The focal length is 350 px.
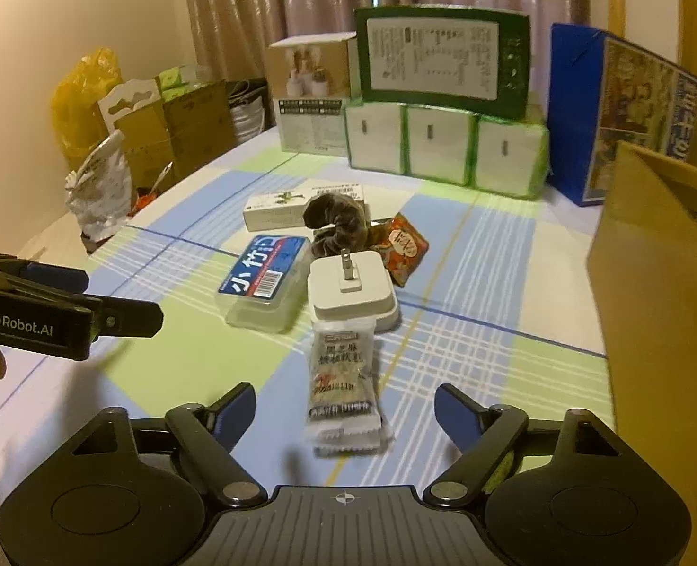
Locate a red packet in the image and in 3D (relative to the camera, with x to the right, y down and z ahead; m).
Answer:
(405,249), at (0.048, -0.028, 0.295)

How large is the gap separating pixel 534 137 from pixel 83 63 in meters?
1.677

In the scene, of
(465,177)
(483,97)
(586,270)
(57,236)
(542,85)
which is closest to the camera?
(586,270)

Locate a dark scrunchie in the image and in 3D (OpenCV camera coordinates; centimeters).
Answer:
(339, 223), at (-0.8, -4.8, 28.5)

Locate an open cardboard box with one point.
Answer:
(663, 280)

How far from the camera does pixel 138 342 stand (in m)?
0.260

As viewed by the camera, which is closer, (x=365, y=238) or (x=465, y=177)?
(x=365, y=238)

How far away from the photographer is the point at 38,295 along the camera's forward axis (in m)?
0.096

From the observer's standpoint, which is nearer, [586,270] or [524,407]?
[524,407]

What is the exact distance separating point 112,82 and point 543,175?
156.6 cm

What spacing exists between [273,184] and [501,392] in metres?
0.380

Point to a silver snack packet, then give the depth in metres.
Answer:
(343, 379), 0.197 metres

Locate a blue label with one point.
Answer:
[265, 284]

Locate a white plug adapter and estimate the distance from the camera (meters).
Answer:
[353,294], 0.247 meters

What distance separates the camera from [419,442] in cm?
18.5

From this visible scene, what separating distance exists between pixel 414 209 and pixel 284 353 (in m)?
0.223

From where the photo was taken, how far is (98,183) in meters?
0.912

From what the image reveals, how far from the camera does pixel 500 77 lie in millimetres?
314

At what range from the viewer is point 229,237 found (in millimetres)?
370

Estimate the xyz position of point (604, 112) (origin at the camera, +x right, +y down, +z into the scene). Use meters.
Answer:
(0.292, -0.200, 0.292)

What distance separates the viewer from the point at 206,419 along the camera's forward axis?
9.0 centimetres

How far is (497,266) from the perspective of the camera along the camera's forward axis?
0.298m

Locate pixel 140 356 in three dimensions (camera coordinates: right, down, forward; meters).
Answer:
(-0.168, 0.058, 0.247)
